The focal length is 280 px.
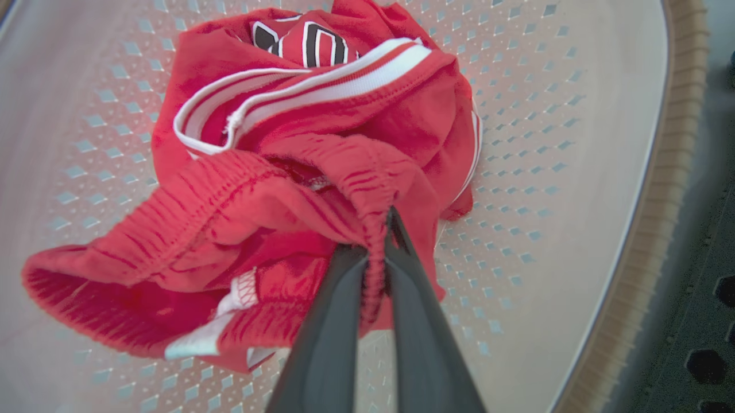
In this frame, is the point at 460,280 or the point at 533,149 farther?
the point at 460,280

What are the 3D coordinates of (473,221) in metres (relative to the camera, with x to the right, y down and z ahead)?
(0.084, 0.018, 0.223)

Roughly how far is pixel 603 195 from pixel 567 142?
43 millimetres

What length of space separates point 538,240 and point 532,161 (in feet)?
0.182

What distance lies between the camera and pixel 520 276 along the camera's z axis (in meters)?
0.161

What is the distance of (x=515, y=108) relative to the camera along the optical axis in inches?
7.93

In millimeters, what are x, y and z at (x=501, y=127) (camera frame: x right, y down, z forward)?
(103, -54, 216)

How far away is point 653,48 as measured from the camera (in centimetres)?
12.0

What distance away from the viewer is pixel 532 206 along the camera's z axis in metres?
0.173

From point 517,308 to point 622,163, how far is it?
0.291 feet

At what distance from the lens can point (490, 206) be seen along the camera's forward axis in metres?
0.212

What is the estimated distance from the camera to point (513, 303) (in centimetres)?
15.7

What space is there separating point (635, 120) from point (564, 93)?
4.7cm

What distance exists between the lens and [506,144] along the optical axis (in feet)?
0.686

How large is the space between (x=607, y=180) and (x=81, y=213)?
246 mm

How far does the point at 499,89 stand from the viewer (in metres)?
0.211

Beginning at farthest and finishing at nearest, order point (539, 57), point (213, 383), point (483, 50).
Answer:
point (483, 50), point (539, 57), point (213, 383)

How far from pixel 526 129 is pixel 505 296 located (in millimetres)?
113

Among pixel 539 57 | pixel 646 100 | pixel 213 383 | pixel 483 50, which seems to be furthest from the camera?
pixel 483 50

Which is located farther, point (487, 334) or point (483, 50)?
point (483, 50)

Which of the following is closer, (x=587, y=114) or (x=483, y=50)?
(x=587, y=114)

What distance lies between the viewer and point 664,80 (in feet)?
0.385

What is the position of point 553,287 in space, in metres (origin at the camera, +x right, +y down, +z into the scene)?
(0.092, 0.044, 0.137)
